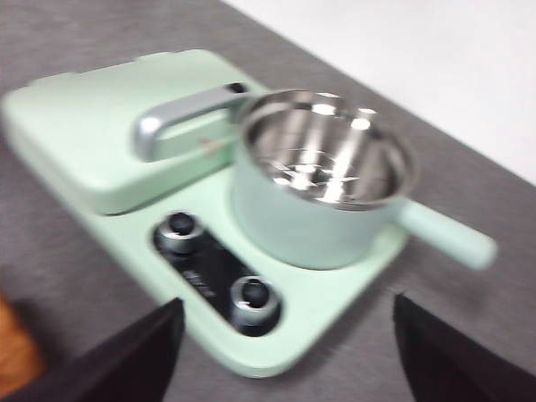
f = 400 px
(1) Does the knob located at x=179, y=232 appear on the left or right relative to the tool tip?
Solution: Left, no doubt.
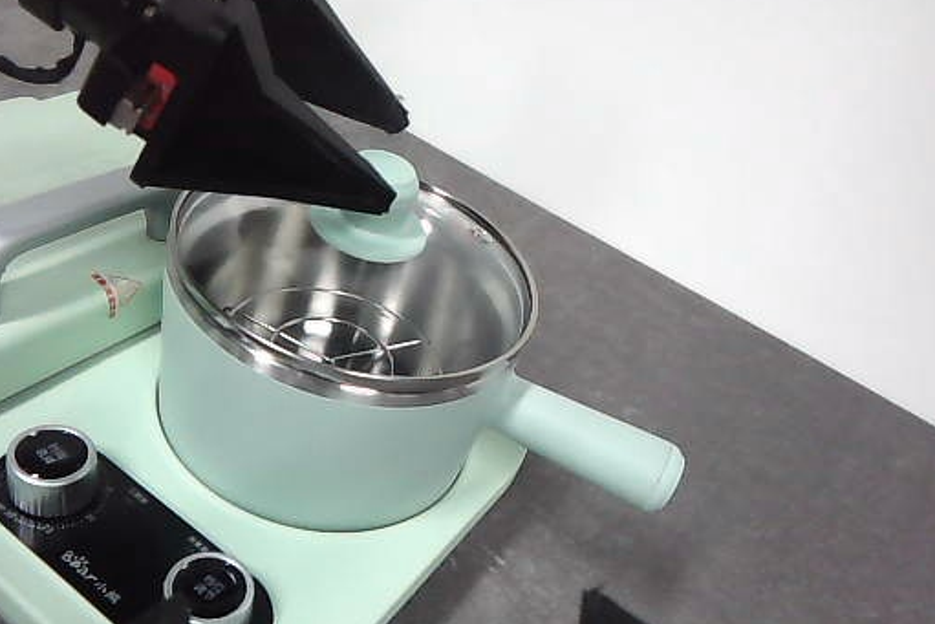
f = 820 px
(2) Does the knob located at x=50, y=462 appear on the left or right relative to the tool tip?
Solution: Left, no doubt.
